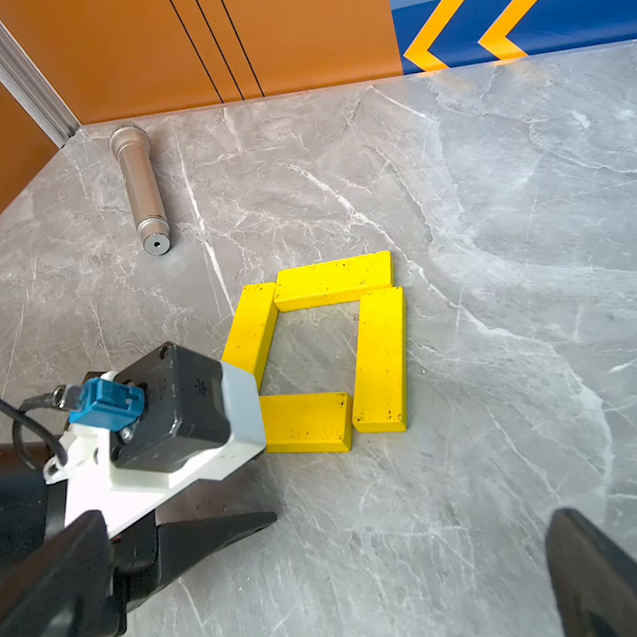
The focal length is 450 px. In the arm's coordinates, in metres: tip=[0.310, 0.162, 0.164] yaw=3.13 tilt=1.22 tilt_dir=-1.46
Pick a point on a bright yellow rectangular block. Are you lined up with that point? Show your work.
Bright yellow rectangular block: at (383, 314)
Spot straight below the gripper: (441, 629)
Gap right in the image ≈ -0.011 m
Gap up in the image ≈ 0.157 m
Image right, in the arm's axes = (cos(yaw), sin(yaw)) = (cos(3.13), sin(3.13)) = (-1.000, 0.012)
Image up, in the arm's axes = (-sin(yaw), cos(yaw)) = (-0.012, -1.000)
Move = gap right × image right + gap up × image up = -0.011 × (-1.000, 0.012) + 0.157 × (-0.012, -1.000) = (0.009, -0.157) m
Goal = tip + move = (0.310, 0.162) + (0.009, -0.157) = (0.319, 0.005) m
Length of the move = √(0.009² + (-0.157)²) = 0.157 m
Lined up (within 0.02 m)? 0.157 ≥ 0.02, so no
